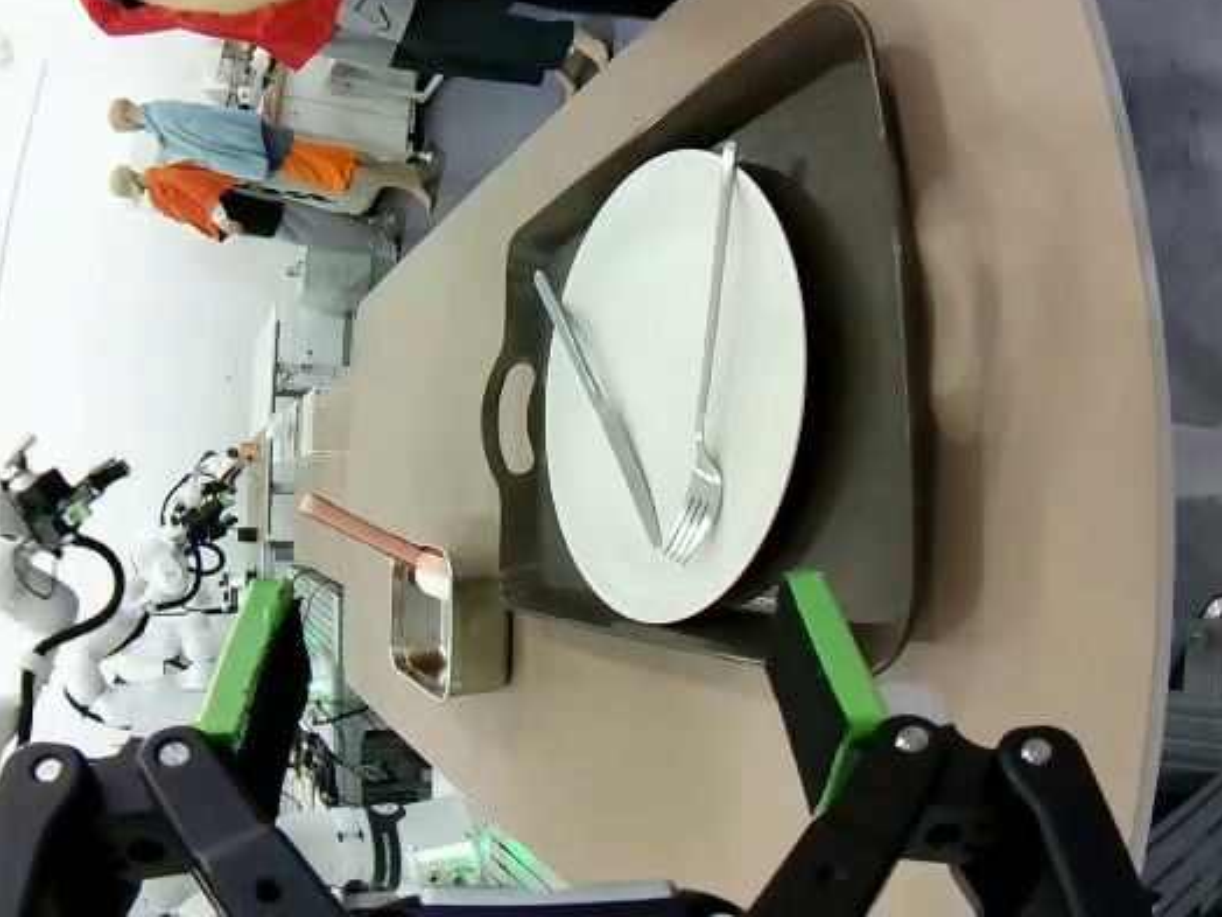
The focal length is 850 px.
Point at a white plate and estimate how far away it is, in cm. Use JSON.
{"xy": [635, 292], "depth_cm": 50.8}
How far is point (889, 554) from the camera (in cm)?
32.5
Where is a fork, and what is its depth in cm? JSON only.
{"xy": [691, 530], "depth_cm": 43.1}
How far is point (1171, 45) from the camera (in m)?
0.921
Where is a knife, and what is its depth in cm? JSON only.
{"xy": [614, 428], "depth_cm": 51.0}
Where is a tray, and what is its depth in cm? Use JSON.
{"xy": [801, 101], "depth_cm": 40.2}
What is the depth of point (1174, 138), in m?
0.931
